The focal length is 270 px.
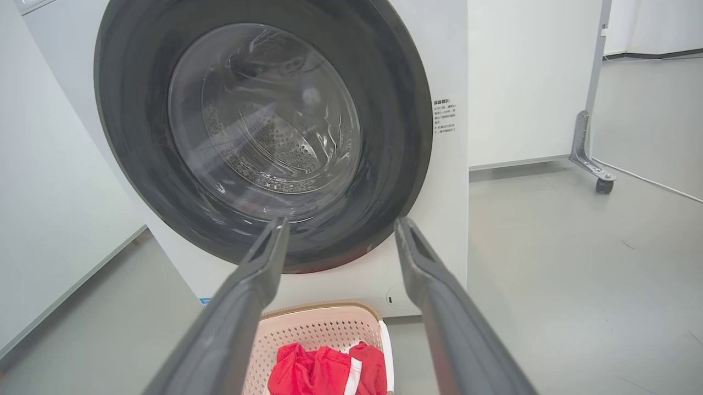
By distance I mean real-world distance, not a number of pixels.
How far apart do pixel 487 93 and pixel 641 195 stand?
598mm

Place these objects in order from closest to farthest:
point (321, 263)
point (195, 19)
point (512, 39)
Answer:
point (195, 19) → point (321, 263) → point (512, 39)

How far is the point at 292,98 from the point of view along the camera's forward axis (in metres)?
0.424

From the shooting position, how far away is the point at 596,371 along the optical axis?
446mm

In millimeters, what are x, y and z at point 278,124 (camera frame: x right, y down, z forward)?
(-123, -157, 454)

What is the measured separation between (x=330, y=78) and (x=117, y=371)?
0.932 m

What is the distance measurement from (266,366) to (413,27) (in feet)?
2.096

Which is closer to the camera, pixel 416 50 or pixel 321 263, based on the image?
pixel 416 50

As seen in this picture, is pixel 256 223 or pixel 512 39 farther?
pixel 512 39

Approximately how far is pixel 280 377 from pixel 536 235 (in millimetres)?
779

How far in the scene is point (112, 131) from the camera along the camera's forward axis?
1.331ft

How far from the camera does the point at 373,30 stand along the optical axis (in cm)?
32.9

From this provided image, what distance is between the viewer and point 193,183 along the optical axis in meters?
0.476

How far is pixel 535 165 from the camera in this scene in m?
1.177

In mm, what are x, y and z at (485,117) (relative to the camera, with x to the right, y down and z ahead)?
(484, -365, 974)

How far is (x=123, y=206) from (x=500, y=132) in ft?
5.330

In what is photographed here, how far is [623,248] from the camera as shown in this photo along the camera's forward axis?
0.673 m

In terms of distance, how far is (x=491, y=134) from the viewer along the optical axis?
1002mm

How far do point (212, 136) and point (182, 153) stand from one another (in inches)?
2.32

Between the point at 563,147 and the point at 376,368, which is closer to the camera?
the point at 376,368

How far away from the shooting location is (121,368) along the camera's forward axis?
0.717 m

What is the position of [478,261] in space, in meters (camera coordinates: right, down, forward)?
(0.354, 0.123, 0.751)

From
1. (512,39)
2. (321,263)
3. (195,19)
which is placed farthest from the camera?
(512,39)
